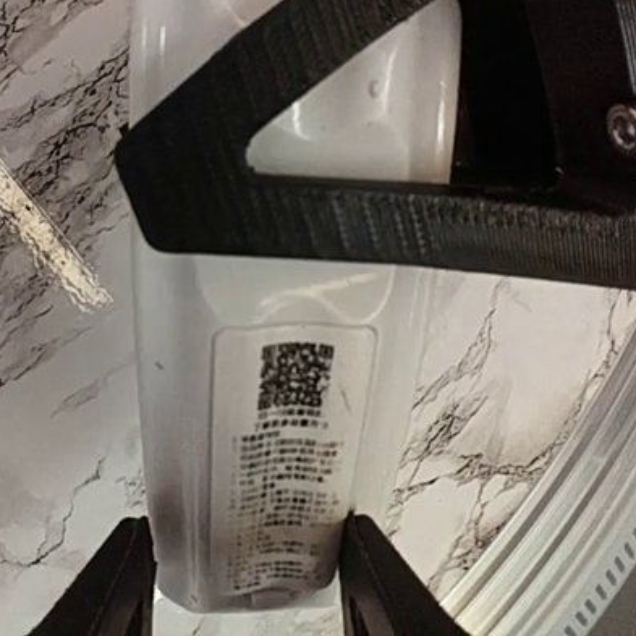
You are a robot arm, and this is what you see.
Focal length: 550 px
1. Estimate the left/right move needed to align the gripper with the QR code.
0.7 cm right
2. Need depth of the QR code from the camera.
7.8 cm
